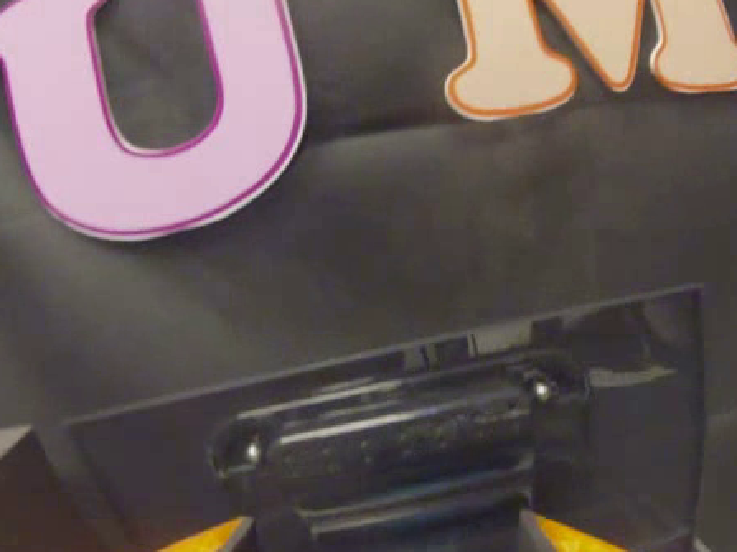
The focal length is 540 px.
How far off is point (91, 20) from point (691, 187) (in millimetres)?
531

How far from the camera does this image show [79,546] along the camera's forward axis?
0.234 metres

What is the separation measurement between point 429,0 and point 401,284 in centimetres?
25.3

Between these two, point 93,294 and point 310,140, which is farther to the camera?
point 93,294

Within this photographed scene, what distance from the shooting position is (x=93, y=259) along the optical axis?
41.6 centimetres

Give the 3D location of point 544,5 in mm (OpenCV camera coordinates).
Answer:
(131, -244, 354)

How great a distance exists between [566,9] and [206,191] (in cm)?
32.3

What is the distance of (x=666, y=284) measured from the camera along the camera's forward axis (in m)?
0.431

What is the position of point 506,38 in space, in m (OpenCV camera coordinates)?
(0.100, -0.207, 0.361)

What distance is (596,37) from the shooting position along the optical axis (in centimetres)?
36.5

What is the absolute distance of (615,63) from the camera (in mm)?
374

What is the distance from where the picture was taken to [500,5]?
13.87 inches

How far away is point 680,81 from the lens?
1.254 feet

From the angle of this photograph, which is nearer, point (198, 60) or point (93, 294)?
point (198, 60)

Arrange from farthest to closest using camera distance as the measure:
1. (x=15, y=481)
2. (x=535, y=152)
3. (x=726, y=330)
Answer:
1. (x=726, y=330)
2. (x=535, y=152)
3. (x=15, y=481)

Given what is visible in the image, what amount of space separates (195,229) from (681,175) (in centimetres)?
40.9

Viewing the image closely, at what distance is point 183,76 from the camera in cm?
36.9

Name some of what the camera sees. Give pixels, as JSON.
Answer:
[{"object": "lid", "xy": [388, 445]}]
